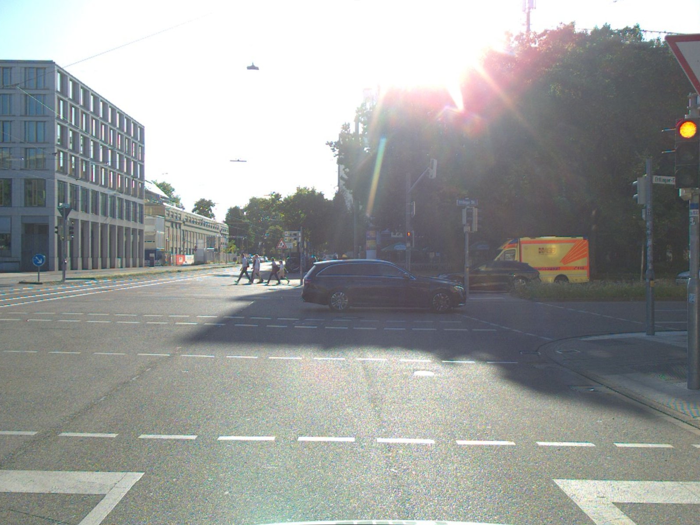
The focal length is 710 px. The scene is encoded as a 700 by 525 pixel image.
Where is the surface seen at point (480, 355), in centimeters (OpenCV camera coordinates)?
(223, 151, 1207)

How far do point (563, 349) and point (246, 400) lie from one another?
690 cm

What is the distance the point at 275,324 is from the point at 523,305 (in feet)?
30.6

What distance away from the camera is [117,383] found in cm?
874

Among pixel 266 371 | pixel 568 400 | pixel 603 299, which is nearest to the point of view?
pixel 568 400

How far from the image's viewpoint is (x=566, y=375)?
1014cm

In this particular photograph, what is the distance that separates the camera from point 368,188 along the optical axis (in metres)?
48.7

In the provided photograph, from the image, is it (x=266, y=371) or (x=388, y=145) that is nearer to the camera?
(x=266, y=371)

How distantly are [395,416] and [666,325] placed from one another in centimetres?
1219

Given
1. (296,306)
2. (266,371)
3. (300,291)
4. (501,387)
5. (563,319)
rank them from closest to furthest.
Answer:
(501,387), (266,371), (563,319), (300,291), (296,306)

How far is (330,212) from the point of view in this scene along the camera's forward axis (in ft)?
254

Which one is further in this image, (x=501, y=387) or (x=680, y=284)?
(x=680, y=284)

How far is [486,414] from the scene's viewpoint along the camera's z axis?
744 cm

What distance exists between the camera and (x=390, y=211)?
46.1 metres

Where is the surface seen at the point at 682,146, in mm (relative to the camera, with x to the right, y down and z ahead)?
(4009, -1337, 8490)

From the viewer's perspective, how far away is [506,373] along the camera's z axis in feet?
33.2

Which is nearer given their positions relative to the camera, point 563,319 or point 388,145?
point 563,319

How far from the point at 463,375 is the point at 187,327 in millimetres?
7531

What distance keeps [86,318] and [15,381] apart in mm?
8798

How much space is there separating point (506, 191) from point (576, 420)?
120ft

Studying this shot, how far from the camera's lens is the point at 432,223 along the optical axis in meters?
48.7

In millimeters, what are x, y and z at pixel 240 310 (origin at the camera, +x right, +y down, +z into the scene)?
(-3088, 1295, 19970)

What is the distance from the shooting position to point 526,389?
8.92 meters
